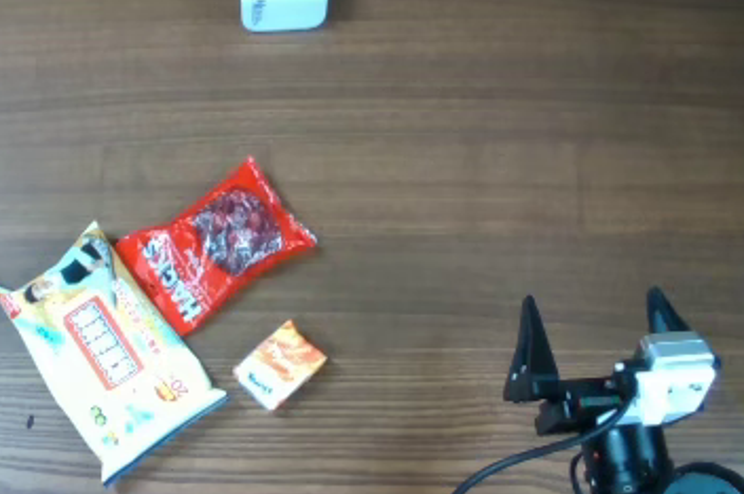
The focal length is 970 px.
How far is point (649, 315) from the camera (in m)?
0.747
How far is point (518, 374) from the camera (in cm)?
73.5
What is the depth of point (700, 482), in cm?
59.3
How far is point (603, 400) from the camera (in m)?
0.676
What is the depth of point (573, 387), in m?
0.679
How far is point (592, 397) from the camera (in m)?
0.677
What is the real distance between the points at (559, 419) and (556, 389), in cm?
2.1
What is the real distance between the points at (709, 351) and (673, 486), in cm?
14.7
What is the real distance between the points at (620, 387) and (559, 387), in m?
0.043
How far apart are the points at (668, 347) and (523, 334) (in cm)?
11.5
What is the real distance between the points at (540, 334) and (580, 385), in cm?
4.8
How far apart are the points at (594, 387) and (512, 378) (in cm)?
6.9
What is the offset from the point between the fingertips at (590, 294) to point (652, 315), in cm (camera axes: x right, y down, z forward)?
4.8, 1.6, 0.3
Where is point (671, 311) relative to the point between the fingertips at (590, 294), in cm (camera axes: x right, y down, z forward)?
5.3, 1.3, -2.0
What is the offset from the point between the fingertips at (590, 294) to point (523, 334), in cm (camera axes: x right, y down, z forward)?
-5.4, 3.1, -0.6
